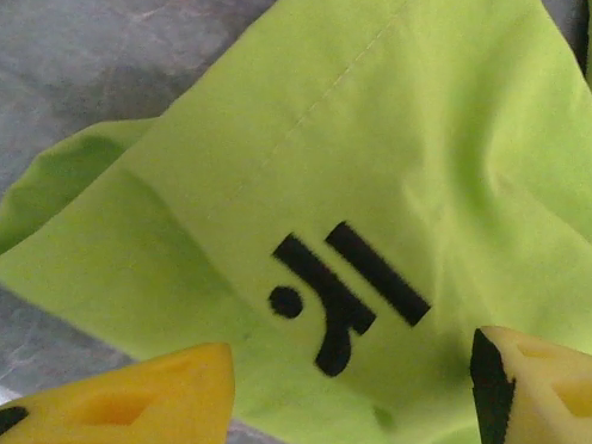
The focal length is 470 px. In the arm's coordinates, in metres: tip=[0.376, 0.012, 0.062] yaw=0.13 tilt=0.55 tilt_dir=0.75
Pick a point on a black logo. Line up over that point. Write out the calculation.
Black logo: pixel (340, 291)
Where the gripper would land: (329, 330)
Offset right in the image ≈ 0.003 m
Offset up in the image ≈ 0.008 m
Image right, in the arm's axes = (cos(yaw), sin(yaw)) = (cos(0.13), sin(0.13)) = (0.992, 0.130)
Image up, in the arm's axes = (-sin(yaw), cos(yaw)) = (-0.130, 0.992)
Move = offset right * image right + offset up * image up = 0.003 * (0.992, 0.130) + 0.008 * (-0.130, 0.992) = (0.002, 0.008) m
New position = tip + move = (0.376, 0.012) + (0.002, 0.008) = (0.378, 0.020) m
Length of the move = sqrt(0.002^2 + 0.008^2) = 0.008 m
Lined up to begin with (within 0.02 m)? 0.008 < 0.02, so yes
